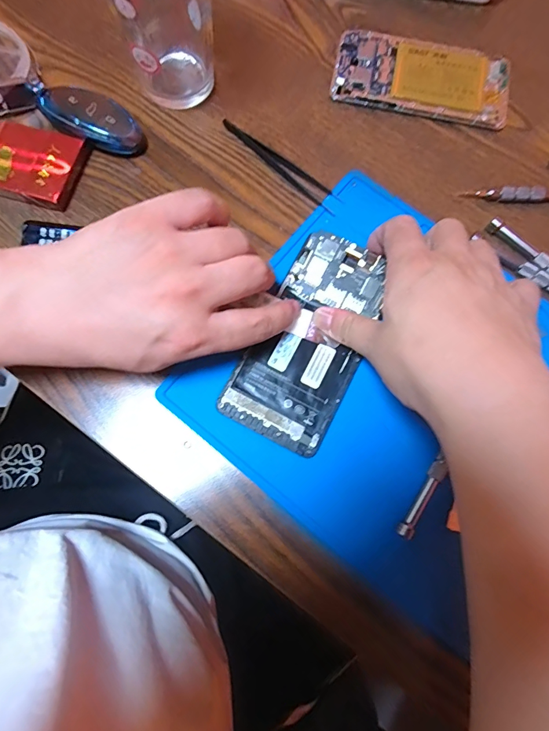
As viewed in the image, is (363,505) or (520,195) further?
(520,195)

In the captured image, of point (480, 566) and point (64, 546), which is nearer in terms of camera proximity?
point (480, 566)

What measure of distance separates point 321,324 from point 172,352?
10.5 centimetres

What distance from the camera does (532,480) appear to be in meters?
0.15

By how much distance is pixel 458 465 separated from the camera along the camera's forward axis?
16.8 cm

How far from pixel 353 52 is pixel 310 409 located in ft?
0.97

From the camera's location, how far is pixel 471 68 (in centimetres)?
32.7

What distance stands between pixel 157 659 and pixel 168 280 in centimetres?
28.9

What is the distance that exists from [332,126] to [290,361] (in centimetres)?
19.8

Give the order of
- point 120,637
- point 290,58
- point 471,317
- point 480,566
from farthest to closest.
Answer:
point 290,58, point 120,637, point 471,317, point 480,566

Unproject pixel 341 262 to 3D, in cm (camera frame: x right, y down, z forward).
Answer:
(4.7, -7.2, 28.2)

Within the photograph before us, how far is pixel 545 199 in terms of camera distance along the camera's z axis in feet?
1.01

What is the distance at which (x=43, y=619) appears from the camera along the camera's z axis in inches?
11.01

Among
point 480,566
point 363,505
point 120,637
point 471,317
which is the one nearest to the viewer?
point 480,566

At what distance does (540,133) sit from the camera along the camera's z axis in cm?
32.5

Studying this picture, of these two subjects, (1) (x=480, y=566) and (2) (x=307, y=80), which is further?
(2) (x=307, y=80)

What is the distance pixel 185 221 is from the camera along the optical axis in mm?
220

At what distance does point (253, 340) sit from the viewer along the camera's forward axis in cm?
24.1

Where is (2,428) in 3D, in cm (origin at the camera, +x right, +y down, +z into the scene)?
(-33.7, 7.8, 49.7)

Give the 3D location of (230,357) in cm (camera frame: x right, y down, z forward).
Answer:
(-3.0, -0.6, 27.4)

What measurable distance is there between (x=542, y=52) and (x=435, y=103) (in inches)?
4.87

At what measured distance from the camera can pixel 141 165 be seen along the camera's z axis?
0.31 metres

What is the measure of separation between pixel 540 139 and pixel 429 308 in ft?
0.78
